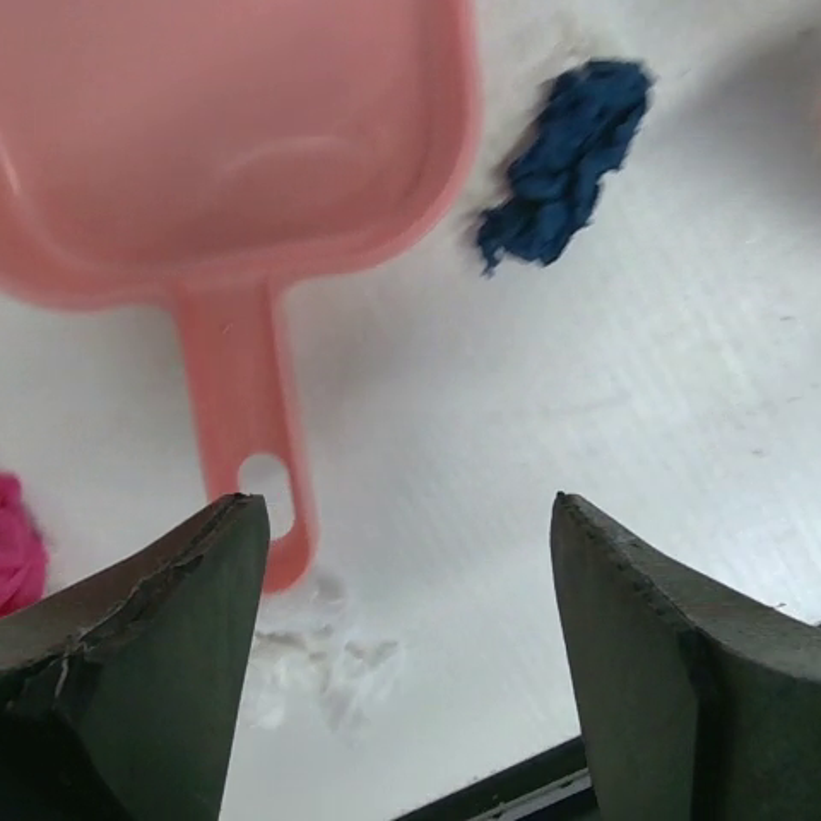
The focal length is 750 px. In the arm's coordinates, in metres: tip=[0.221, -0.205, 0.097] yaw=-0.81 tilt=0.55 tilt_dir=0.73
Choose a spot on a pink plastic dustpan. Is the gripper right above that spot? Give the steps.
Pink plastic dustpan: at (194, 139)
Where the gripper would land: (405, 394)
Error right in the picture ~ -0.058 m
Error up in the picture ~ 0.073 m
Picture right, in the arm's axes = (cos(yaw), sin(yaw)) = (cos(-0.81), sin(-0.81)) = (0.689, -0.724)
Picture up, in the arm's axes = (-sin(yaw), cos(yaw)) = (0.724, 0.689)
Move = error right * picture right + error up * picture up = -0.058 * (0.689, -0.724) + 0.073 * (0.724, 0.689) = (0.013, 0.092) m
Goal = tip + move = (0.221, -0.205) + (0.013, 0.092) = (0.234, -0.113) m
Distance to move = sqrt(0.013**2 + 0.092**2) = 0.093 m
Lined up (within 0.02 m)? 0.093 >= 0.02, so no
